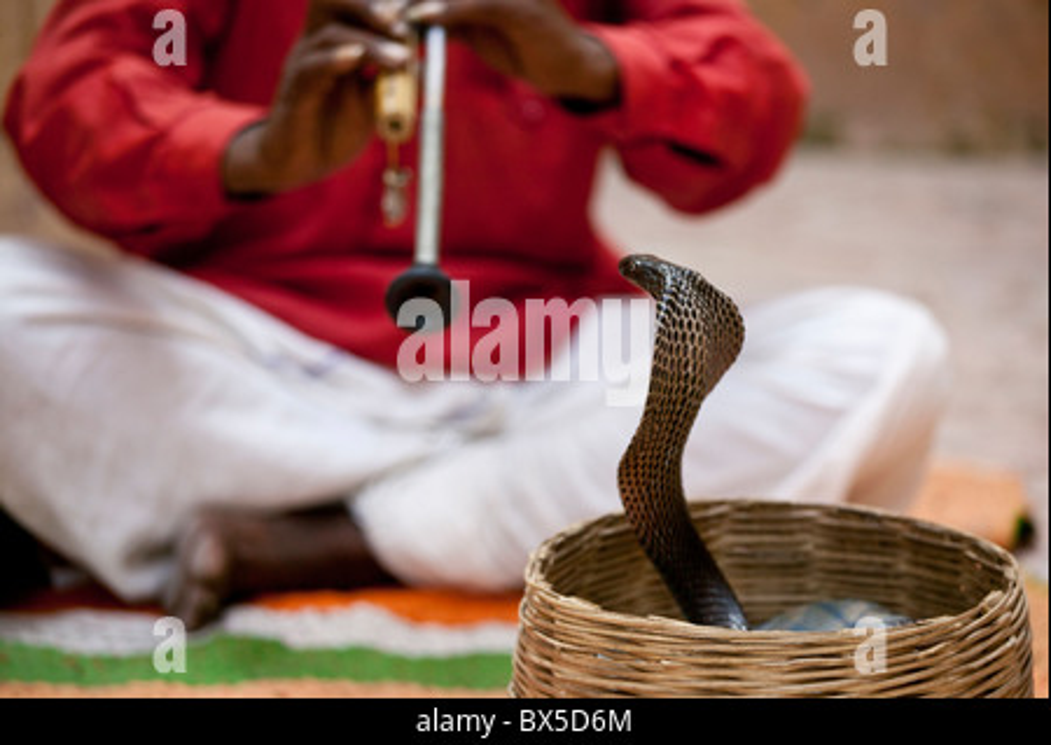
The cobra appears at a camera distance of 1.30m.
